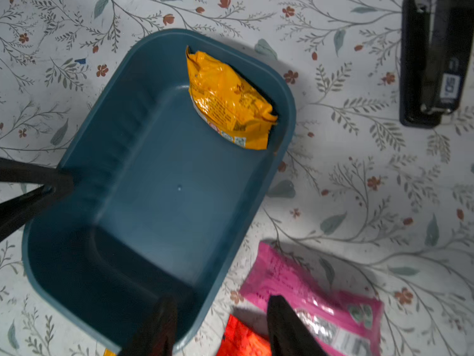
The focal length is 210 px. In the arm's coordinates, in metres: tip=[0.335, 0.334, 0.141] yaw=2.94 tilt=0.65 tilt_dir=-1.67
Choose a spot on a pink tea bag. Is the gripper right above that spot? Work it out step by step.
Pink tea bag: at (316, 304)
Spot straight below the gripper: (235, 261)
Offset right in the picture ≈ 0.067 m
Offset up in the picture ≈ -0.023 m
Picture right, in the arm's axes = (cos(yaw), sin(yaw)) = (cos(2.94), sin(2.94)) = (-0.980, 0.200)
Picture up, in the arm's axes = (-sin(yaw), cos(yaw)) = (-0.200, -0.980)
Move = offset right × picture right + offset up × picture up = 0.067 × (-0.980, 0.200) + (-0.023) × (-0.200, -0.980) = (-0.061, 0.036) m
Goal = tip + move = (0.335, 0.334) + (-0.061, 0.036) = (0.274, 0.370) m
Length of the move = √((-0.061)² + 0.036²) = 0.071 m
Lined up (within 0.02 m)? 0.071 ≥ 0.02, so no
